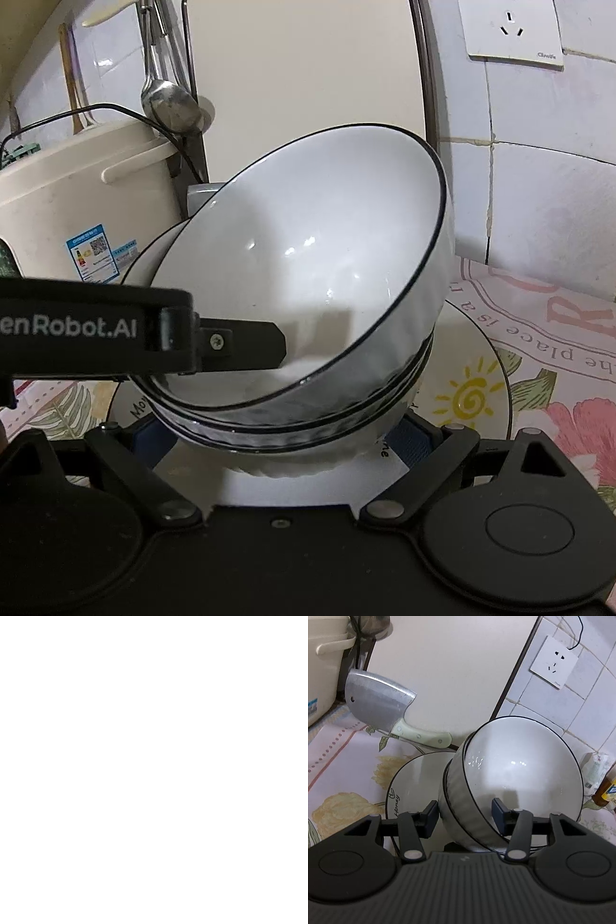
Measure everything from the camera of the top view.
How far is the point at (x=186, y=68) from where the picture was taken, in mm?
Approximately 356 mm.
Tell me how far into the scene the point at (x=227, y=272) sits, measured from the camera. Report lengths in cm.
The camera is 15.2 cm from the point at (x=227, y=272).
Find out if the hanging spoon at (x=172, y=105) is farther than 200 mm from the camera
yes
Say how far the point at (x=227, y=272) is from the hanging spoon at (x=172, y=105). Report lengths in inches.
Looks like 12.8 in.
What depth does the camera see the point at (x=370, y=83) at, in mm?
Roughly 265 mm from the viewpoint.
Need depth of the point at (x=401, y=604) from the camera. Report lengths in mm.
34 mm or so.
